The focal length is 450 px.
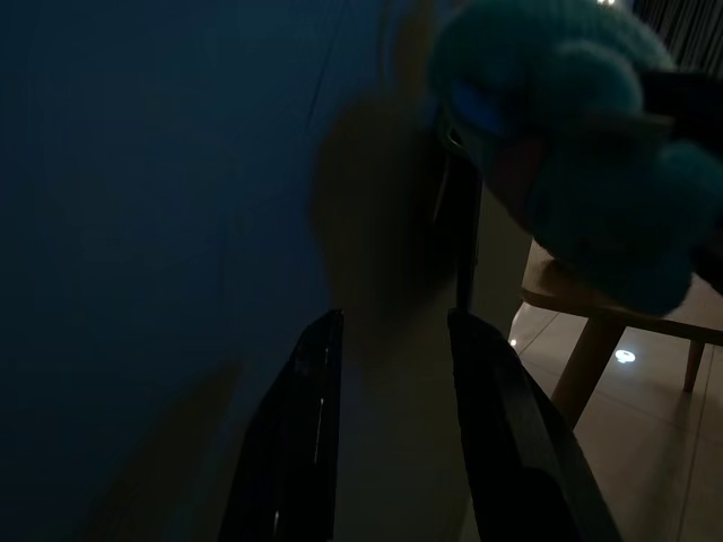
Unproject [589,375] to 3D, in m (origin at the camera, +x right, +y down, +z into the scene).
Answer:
(0.339, 0.153, 0.686)

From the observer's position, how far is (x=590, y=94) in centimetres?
10.3

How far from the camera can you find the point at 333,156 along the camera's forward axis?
0.528 feet

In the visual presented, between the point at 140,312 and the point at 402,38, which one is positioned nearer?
the point at 140,312

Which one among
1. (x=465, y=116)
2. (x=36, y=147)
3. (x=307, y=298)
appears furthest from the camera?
(x=307, y=298)

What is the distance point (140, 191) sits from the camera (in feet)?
0.340

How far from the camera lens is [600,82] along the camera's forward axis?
102 millimetres

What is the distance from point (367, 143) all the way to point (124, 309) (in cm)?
10.6

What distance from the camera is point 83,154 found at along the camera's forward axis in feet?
0.299

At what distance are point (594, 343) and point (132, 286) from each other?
0.670 metres

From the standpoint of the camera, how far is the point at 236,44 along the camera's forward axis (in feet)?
0.377

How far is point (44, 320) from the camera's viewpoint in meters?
0.094

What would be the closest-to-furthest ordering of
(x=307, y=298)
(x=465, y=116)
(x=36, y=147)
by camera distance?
(x=36, y=147), (x=465, y=116), (x=307, y=298)

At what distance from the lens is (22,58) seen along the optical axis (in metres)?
0.079

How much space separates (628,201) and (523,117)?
3.3cm

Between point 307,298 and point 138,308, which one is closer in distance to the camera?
point 138,308

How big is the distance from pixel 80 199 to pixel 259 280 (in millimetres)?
61

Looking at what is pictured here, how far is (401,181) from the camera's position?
0.202 metres

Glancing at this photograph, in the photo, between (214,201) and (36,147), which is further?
(214,201)

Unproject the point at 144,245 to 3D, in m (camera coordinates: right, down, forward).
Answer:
(-0.052, -0.007, 0.108)

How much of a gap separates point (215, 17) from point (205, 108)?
0.069 feet

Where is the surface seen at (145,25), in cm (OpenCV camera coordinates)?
(-4.5, -5.2, 9.4)
